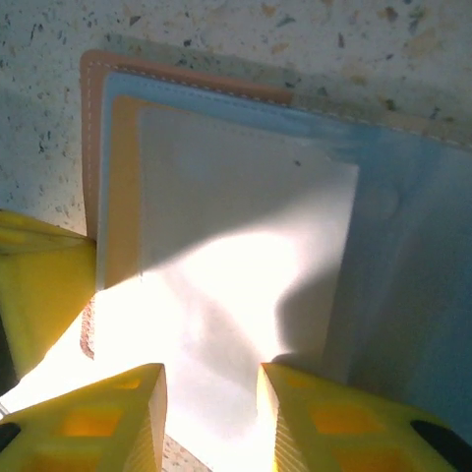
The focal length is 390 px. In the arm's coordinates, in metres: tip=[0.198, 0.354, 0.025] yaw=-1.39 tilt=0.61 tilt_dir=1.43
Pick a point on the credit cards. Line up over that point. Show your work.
Credit cards: pixel (245, 236)
Where the gripper would land: (235, 361)
Offset right in the image ~ 0.003 m
Offset up in the image ~ 0.035 m
Image right, in the arm's axes = (cos(yaw), sin(yaw)) = (cos(-1.39), sin(-1.39)) = (0.180, -0.984)
Image up, in the arm's axes = (-sin(yaw), cos(yaw)) = (0.984, 0.180)
Move = offset right * image right + offset up * image up = 0.003 * (0.180, -0.984) + 0.035 * (0.984, 0.180) = (0.035, 0.003) m
Goal = tip + move = (0.198, 0.354) + (0.035, 0.003) = (0.233, 0.357) m
Distance to move = sqrt(0.035**2 + 0.003**2) = 0.035 m
Lined up already (within 0.02 m)? 0.035 >= 0.02, so no
